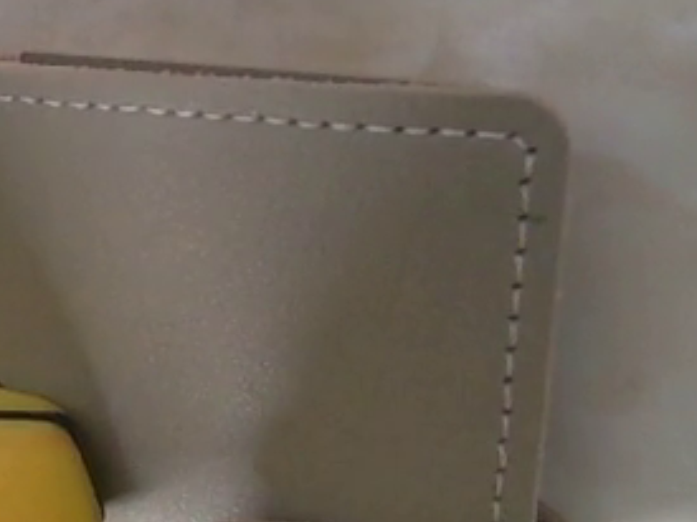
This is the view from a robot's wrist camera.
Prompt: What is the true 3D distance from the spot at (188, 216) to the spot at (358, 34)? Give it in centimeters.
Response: 2.6 centimetres

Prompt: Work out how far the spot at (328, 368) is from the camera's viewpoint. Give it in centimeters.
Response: 9.4 centimetres

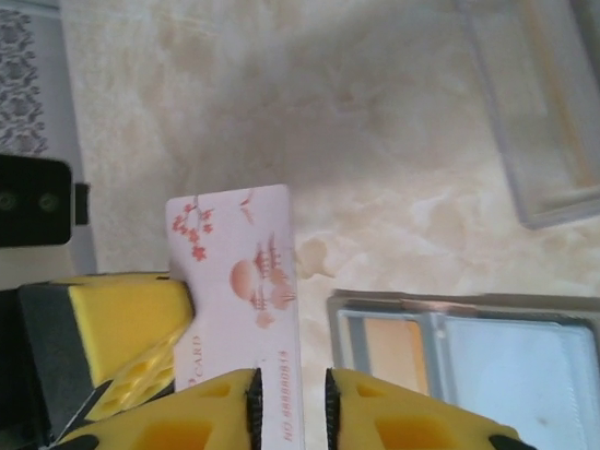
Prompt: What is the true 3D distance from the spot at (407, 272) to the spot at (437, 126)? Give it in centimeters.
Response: 7.9 centimetres

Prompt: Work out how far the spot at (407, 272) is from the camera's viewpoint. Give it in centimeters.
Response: 23.6 centimetres

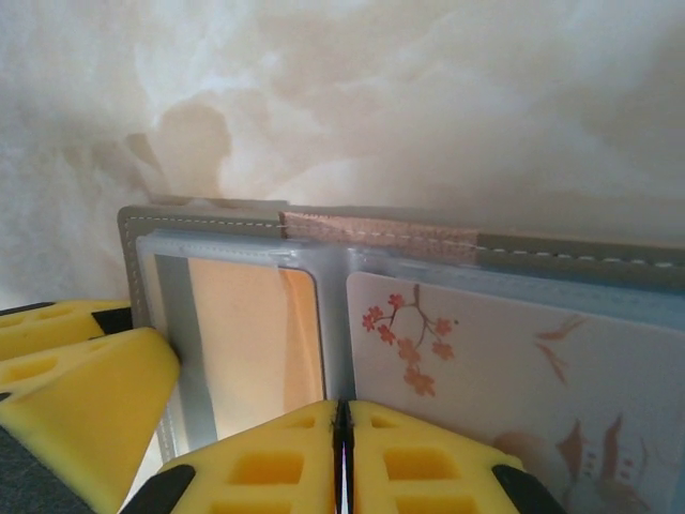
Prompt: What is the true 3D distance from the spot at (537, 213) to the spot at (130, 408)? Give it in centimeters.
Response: 9.8 centimetres

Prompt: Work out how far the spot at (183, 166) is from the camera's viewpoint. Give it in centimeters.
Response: 10.8 centimetres

